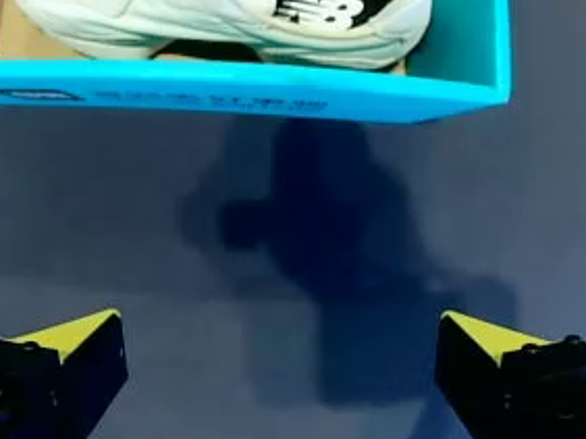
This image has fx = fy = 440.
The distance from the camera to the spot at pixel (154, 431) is 14 inches.
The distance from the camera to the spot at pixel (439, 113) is 10 inches.
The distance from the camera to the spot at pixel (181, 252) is 13 inches.
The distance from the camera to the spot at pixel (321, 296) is 14 inches.
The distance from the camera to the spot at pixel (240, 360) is 14 inches.
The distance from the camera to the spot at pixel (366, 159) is 13 inches.
